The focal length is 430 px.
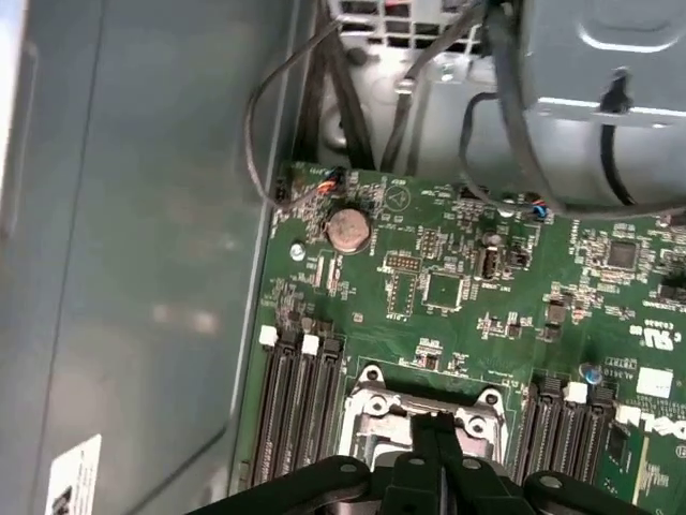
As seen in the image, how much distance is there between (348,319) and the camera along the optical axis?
0.672 ft

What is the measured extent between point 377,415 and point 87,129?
16.3 centimetres

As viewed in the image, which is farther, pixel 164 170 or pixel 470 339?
pixel 470 339

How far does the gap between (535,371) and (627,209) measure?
8.0 centimetres

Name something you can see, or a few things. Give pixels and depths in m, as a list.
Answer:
- motherboard (450, 279): 0.197 m

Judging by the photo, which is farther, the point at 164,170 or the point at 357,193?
the point at 357,193

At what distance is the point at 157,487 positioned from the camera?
0.489 ft

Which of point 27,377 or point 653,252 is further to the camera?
point 653,252

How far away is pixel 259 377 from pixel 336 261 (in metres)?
0.070

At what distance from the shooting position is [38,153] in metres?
0.083

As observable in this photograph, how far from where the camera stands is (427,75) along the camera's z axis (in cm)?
21.1

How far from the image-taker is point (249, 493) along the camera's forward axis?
94 millimetres

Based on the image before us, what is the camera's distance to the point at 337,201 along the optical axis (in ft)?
0.673

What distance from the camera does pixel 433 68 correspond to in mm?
208

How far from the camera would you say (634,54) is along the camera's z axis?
109 mm

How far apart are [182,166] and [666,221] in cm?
19.6

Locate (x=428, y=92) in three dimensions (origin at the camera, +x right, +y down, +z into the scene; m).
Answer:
(0.044, -0.086, 0.212)

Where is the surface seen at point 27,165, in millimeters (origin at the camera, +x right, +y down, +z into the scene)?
(-61, -19, 81)
